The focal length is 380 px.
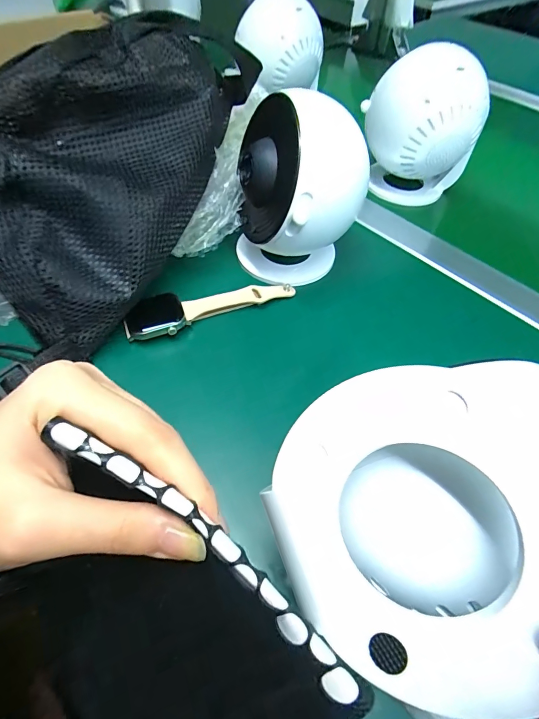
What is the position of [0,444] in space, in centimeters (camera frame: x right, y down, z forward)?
(-8.1, 2.5, 11.5)

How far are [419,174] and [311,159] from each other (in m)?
0.20

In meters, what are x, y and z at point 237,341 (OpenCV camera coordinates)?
(-0.025, -0.014, 0.304)

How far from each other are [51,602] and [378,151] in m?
0.47

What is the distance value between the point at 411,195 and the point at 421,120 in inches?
3.53

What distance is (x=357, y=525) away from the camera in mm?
123

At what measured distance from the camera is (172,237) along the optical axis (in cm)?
27.2

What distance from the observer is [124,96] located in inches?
9.77

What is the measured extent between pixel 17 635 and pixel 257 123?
1.286 ft

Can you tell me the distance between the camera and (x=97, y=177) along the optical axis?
235 millimetres

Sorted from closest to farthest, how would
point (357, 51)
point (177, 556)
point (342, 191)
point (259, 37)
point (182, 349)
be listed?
point (177, 556) → point (342, 191) → point (182, 349) → point (259, 37) → point (357, 51)

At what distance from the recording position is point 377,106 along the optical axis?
36.3 cm

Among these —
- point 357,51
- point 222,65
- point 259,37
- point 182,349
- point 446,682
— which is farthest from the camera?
point 357,51

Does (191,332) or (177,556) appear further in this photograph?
(191,332)

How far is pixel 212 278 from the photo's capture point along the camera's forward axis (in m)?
0.32

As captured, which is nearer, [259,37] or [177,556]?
[177,556]

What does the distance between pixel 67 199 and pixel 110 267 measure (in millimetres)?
45

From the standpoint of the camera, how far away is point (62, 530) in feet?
0.36

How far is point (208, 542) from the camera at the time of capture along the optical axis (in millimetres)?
112

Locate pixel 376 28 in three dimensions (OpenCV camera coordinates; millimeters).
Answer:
(202, -621, 722)

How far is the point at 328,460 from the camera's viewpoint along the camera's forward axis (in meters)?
0.11

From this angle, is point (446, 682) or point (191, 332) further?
point (191, 332)

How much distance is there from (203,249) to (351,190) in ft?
0.39
